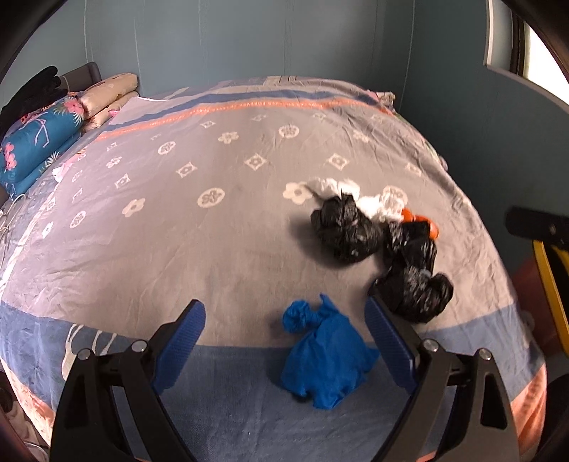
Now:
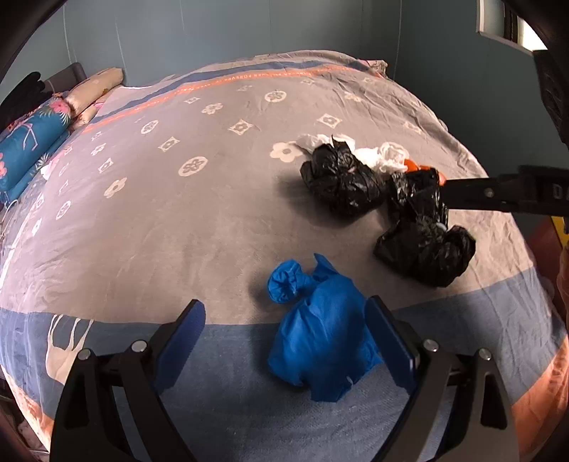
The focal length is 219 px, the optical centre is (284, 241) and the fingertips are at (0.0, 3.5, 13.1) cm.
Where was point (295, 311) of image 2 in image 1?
[304, 340]
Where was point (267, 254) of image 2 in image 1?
[280, 290]
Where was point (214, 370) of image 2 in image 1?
[233, 383]
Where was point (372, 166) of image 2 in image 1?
[373, 215]
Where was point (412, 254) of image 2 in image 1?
[399, 297]
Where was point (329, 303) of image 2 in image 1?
[330, 335]
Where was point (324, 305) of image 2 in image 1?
[326, 337]
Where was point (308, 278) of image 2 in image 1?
[315, 314]
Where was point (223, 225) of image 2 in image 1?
[241, 260]
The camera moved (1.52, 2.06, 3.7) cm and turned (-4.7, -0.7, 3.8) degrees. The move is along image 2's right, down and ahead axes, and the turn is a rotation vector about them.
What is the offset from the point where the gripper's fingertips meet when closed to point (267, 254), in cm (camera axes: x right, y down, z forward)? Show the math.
Same point in image 1: (280, 290)
Lens distortion: small
Corrected for the turn = (280, 290) rotated by (4.7, 0.7, -3.8) degrees = (285, 272)
Parallax in x = 285 - 267 = 18 px
Pixels from centre = 285 - 284 = 1 px
Depth = (focal length * move right - pixels from centre * move ahead) / parallax = (219 * 1.52 - 1 * 3.7) / 18 = (332.88 - 3.7) / 18 = 329.18 / 18 = 18.3 cm
Right of the camera = (x - centre x) * depth / focal length = (267 - 284) * 18.3 / 219 = -1.4 cm
Down from the camera = (y - centre y) * depth / focal length = (254 - 241) * 18.3 / 219 = 1.1 cm
Offset = (right, down, depth) - fingertips = (-1.4, 1.1, 18.3) - (0.0, 3.5, 13.1) = (-1.4, -2.4, 5.2) cm
Would the fingertips close on that exact spot? no
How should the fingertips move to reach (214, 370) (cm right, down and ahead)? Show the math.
Same point in image 1: (233, 383)
Lens distortion: too large to triangulate
Estimated depth: about 12.6 cm
Right of the camera: about -4.8 cm
Down from the camera: about 8.8 cm
Offset = (right, down, depth) - fingertips = (-4.8, 8.8, 12.6) - (0.0, 3.5, 13.1) = (-4.8, 5.3, -0.5) cm
Would the fingertips close on that exact spot? no
